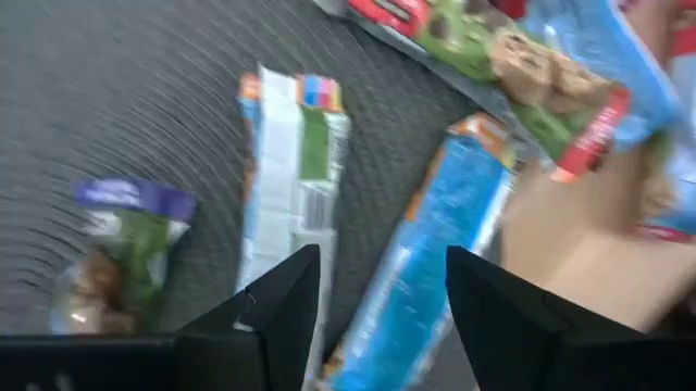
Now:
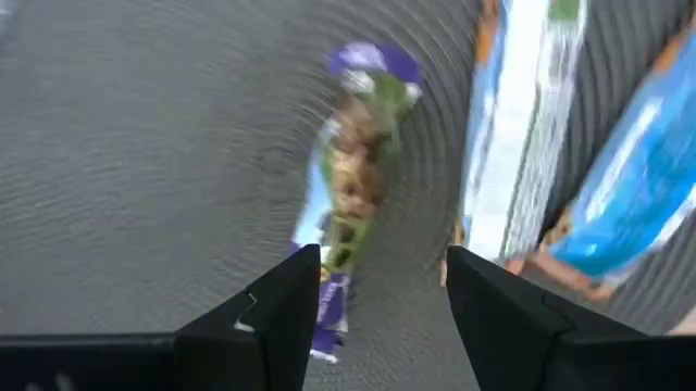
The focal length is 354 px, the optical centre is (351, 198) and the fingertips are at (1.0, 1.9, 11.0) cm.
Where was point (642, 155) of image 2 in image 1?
[401, 289]
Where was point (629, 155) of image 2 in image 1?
[389, 291]
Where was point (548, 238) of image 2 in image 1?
[324, 371]
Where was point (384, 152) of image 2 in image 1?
[136, 297]
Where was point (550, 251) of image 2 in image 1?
[325, 386]
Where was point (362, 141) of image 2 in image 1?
[102, 289]
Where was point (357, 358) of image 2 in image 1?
out of view
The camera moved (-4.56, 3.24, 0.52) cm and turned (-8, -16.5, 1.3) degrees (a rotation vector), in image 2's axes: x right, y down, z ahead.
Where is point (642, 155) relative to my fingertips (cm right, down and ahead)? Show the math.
In image 1: (401, 289)
Lens distortion: small
Without the rotation = (401, 289) rotated by (8, 16.5, -1.3) degrees = (511, 241)
Parallax in x = 511 - 642 = -131 px
Pixels from centre = 511 - 351 = 160 px
Depth = (focal length × move right - pixels from centre × move ahead) / parallax = (354 × (-4.56) - 160 × 0.52) / (-131) = (-1614.24 - 83.2) / (-131) = -1697.44 / (-131) = 13.0 cm
Right of the camera ≈ 10.9 cm
Down from the camera ≈ -1.6 cm
From the fingertips = (right, down, depth) - fingertips = (10.9, -1.6, 13.0) - (1.0, 1.9, 11.0) = (9.9, -3.5, 2.0) cm
If I closed now, would that point be between the fingertips? no
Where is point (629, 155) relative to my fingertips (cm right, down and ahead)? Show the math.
In image 1: (389, 291)
Lens distortion: small
Without the rotation = (389, 291) rotated by (8, 16.5, -1.3) degrees = (498, 242)
Parallax in x = 498 - 629 = -131 px
Pixels from centre = 498 - 351 = 147 px
Depth = (focal length × move right - pixels from centre × move ahead) / parallax = (354 × (-4.56) - 147 × 0.52) / (-131) = (-1614.24 - 76.44) / (-131) = -1690.68 / (-131) = 12.9 cm
Right of the camera ≈ 10.3 cm
Down from the camera ≈ -1.6 cm
From the fingertips = (right, down, depth) - fingertips = (10.3, -1.6, 12.9) - (1.0, 1.9, 11.0) = (9.3, -3.5, 1.9) cm
If I closed now, would that point be between the fingertips? no
